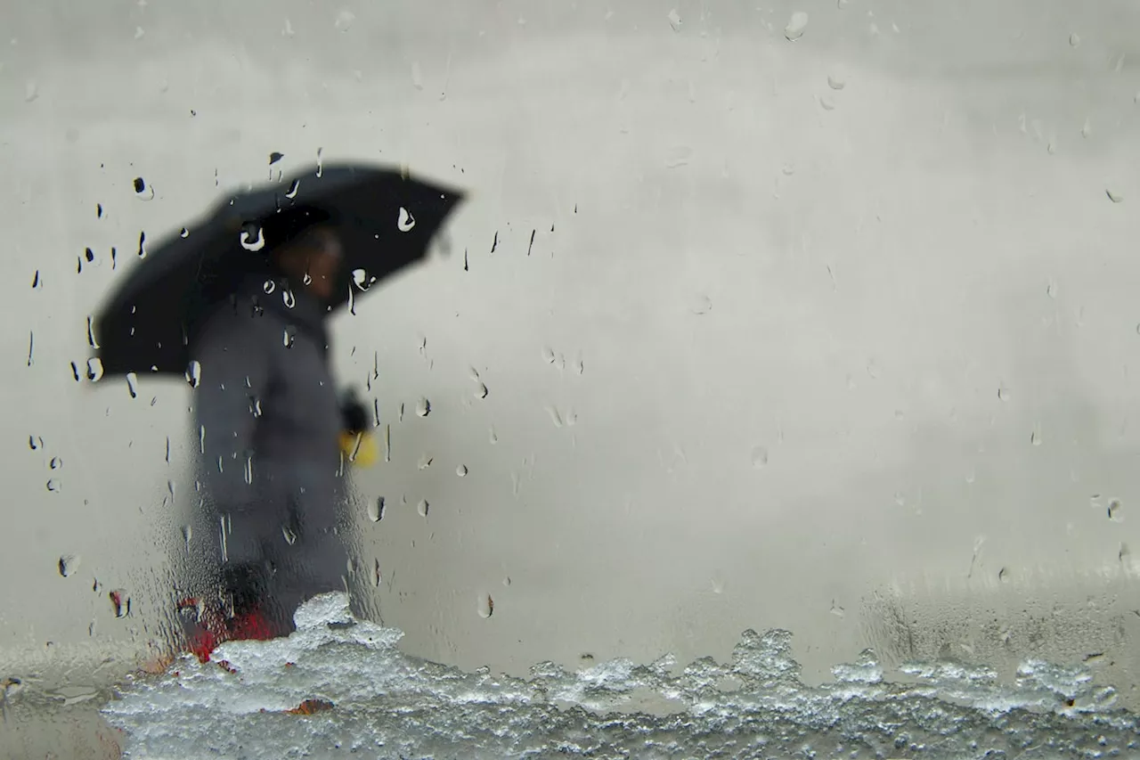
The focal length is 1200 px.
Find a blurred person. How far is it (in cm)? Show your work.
Location: (271, 444)
Opposite edges: (249, 636), (294, 215)
Apparent size = sqrt((294 - 249)^2 + (636 - 215)^2) = 423 px
Physical size: about 110.1 cm
Distance from the camera = focal length * physical size / apparent size = 1200 * 110.1 / 423 = 312.3 cm
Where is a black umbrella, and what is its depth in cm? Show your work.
Location: (260, 223)
Opposite edges: (96, 329), (459, 192)
Apparent size = sqrt((459 - 96)^2 + (329 - 192)^2) = 388 px
Physical size: about 101.8 cm
Distance from the camera = focal length * physical size / apparent size = 1200 * 101.8 / 388 = 314.8 cm
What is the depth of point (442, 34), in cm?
325.3
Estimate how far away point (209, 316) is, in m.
3.128
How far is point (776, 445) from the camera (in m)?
3.236
